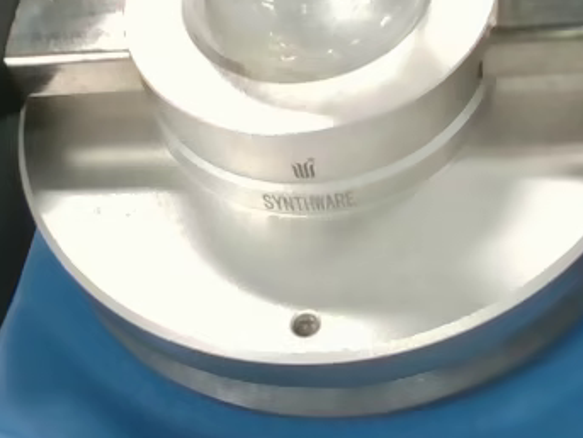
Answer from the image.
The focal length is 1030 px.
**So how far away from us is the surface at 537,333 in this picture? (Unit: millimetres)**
Roughly 230 mm.

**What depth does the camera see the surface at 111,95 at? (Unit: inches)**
Roughly 10.1 in.

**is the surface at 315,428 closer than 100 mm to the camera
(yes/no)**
No.

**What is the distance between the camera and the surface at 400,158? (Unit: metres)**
Roughly 0.221 m.

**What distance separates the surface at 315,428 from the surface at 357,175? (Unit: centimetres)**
Roughly 6.0 cm.

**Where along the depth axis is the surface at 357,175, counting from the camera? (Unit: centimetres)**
Roughly 22.1 cm.

